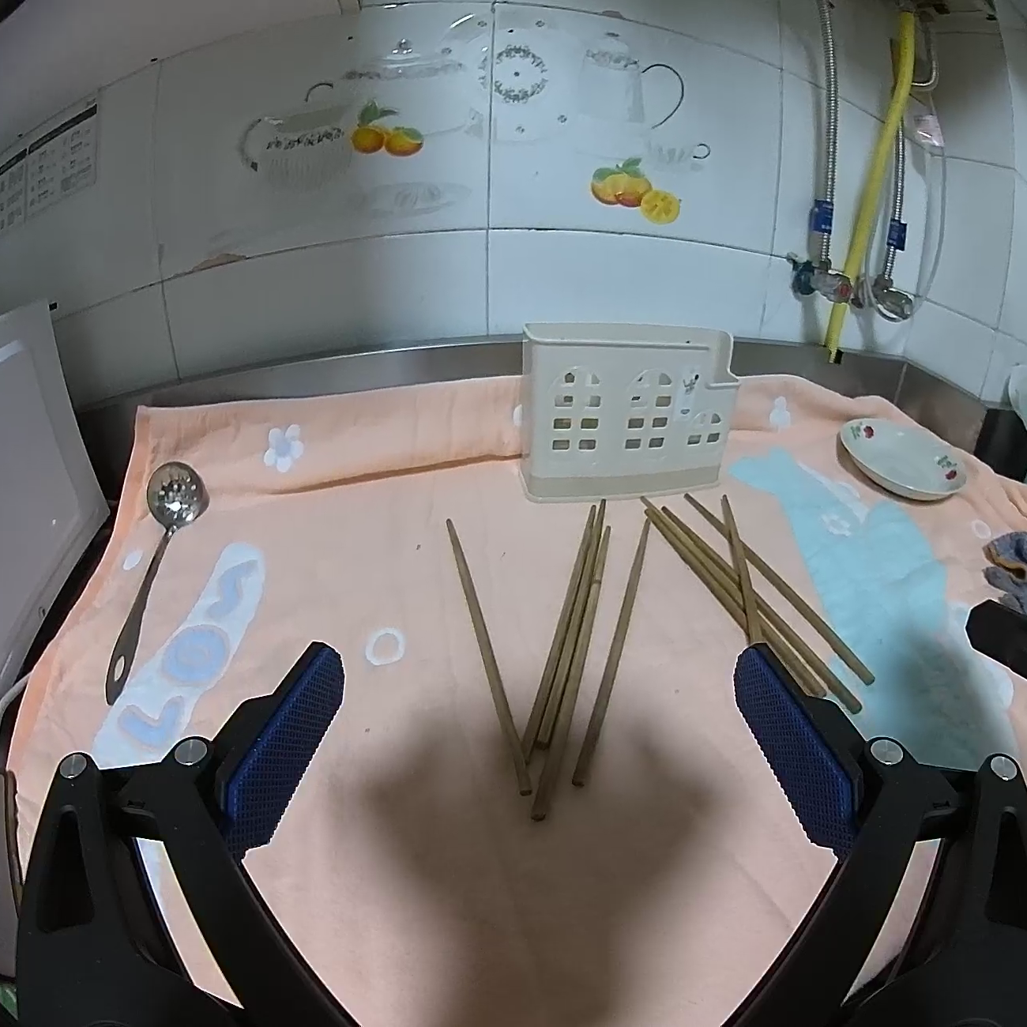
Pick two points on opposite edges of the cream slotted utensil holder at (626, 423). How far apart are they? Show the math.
Actual size: about 15.5 cm
Edges: (630, 324), (630, 498)
Apparent size = 498 - 324 = 174 px
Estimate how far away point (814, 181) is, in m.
0.416
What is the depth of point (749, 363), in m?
0.512
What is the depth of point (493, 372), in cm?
44.8
